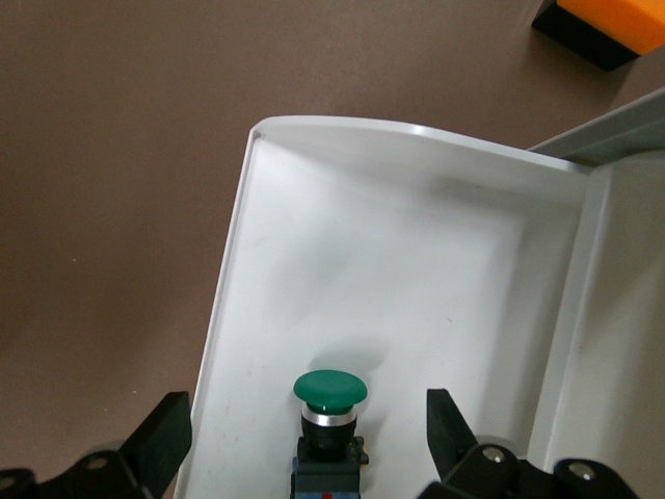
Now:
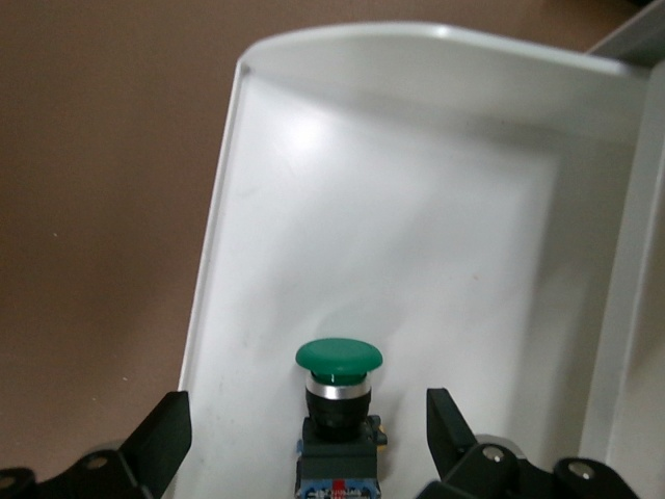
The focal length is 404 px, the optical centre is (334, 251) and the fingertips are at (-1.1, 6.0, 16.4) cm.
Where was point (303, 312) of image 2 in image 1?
[301, 347]
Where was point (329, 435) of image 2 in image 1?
[320, 455]
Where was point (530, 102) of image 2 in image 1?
[499, 177]
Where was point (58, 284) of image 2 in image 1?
[75, 304]
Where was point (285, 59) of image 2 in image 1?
[292, 132]
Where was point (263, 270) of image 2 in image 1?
[267, 310]
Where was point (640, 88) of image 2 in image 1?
[584, 179]
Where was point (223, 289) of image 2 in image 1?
[232, 326]
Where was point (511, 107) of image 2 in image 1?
[483, 178]
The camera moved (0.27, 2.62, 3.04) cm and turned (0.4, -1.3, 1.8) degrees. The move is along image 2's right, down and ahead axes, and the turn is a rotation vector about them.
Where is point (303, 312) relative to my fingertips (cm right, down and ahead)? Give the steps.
Same point in image 1: (301, 347)
Lens distortion: small
Without the rotation = (301, 347) rotated by (-0.4, 1.3, -1.8) degrees = (313, 351)
Disparity in y = 351 − 312 = 39 px
Pixels from centre = 351 − 251 = 100 px
Depth = (focal length × move down − pixels from centre × move ahead) / disparity = (404 × 2.62 − 100 × 3.04) / 39 = (1058.48 − 304) / 39 = 754.48 / 39 = 19.3 cm
Right of the camera = (x − centre x) × depth / focal length = (303 − 334) × 19.3 / 404 = -1.5 cm
Down from the camera = (y − centre y) × depth / focal length = (312 − 251) × 19.3 / 404 = 2.9 cm
From the fingertips = (right, down, depth) − fingertips = (-1.5, 2.9, 19.3) − (-1.1, 6.0, 16.4) = (-0.4, -3.1, 2.9) cm
Between the fingers? no
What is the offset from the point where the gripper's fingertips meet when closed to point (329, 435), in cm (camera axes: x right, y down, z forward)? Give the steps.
Same point in image 1: (320, 455)
Lens distortion: small
Without the rotation = (320, 455) rotated by (-0.4, 1.3, -1.8) degrees = (336, 459)
Disparity in y = 459 − 435 = 24 px
Pixels from centre = 459 − 251 = 208 px
Depth = (focal length × move down − pixels from centre × move ahead) / disparity = (404 × 2.62 − 208 × 3.04) / 24 = (1058.48 − 632.32) / 24 = 426.16 / 24 = 17.8 cm
Right of the camera = (x − centre x) × depth / focal length = (329 − 334) × 17.8 / 404 = -0.2 cm
Down from the camera = (y − centre y) × depth / focal length = (435 − 251) × 17.8 / 404 = 8.1 cm
From the fingertips = (right, down, depth) − fingertips = (-0.2, 8.1, 17.8) − (-1.1, 6.0, 16.4) = (0.9, 2.1, 1.4) cm
Between the fingers? no
